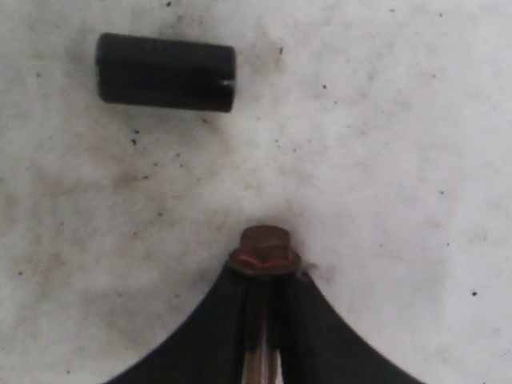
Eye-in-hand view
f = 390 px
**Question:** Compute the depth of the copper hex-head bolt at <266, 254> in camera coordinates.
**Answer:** 4.2in.

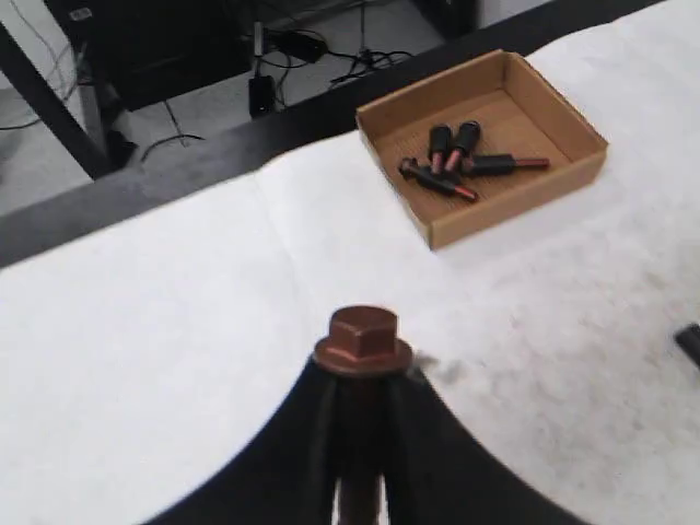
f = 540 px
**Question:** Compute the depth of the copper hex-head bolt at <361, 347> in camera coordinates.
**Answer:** 4.2in.

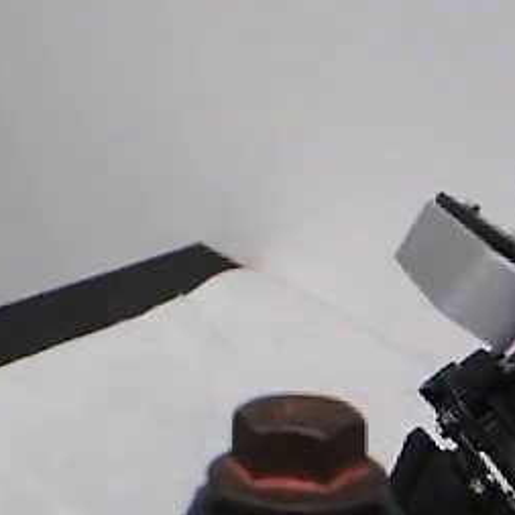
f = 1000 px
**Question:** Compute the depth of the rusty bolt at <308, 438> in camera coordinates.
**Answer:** 4.2in.

